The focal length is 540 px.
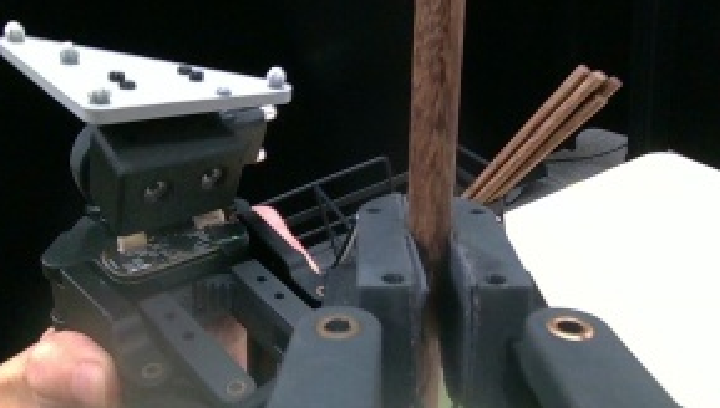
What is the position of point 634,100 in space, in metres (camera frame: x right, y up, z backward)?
(0.762, 0.288, -1.482)

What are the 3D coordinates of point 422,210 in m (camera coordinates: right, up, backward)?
(0.011, -0.001, -0.096)

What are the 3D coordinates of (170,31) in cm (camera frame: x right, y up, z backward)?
(-36.2, 33.2, -104.4)

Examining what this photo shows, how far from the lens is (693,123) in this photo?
139.4 centimetres

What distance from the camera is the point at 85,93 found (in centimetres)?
15.7

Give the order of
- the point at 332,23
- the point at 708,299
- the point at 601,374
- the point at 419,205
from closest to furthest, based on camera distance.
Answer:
1. the point at 601,374
2. the point at 419,205
3. the point at 708,299
4. the point at 332,23

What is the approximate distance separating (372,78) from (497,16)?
359 millimetres

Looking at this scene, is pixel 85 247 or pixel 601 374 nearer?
pixel 601 374

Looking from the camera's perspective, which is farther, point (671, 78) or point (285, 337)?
point (671, 78)

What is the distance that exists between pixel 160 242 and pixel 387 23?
109.7 cm

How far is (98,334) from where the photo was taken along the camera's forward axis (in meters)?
0.158

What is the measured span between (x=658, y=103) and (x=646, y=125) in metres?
0.069

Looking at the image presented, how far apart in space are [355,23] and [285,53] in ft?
0.540

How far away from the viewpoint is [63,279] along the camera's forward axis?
16.5 cm

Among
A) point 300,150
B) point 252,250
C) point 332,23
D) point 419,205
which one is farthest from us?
point 300,150

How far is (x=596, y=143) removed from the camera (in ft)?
5.801

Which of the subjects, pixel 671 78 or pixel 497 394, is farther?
pixel 671 78

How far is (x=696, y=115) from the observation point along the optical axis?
1374 mm

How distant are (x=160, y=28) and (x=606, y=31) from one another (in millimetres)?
1150

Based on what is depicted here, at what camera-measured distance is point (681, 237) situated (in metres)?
0.470

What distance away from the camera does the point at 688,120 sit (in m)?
1.401

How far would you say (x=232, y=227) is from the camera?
0.195 metres

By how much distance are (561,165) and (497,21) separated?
0.629 m
